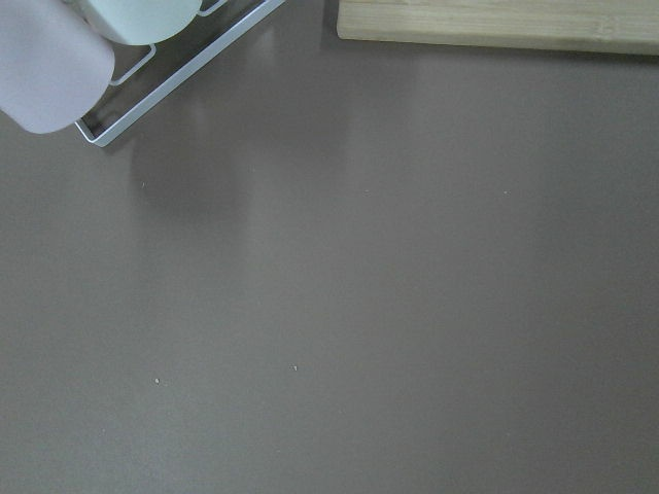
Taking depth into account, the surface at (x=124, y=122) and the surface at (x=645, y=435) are 0.452m apart.
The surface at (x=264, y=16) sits 0.375m from the camera.
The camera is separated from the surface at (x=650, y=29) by 0.329m.
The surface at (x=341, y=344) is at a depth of 0.360m.
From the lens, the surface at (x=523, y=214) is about 0.348m away.
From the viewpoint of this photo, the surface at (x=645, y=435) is 0.334m away.
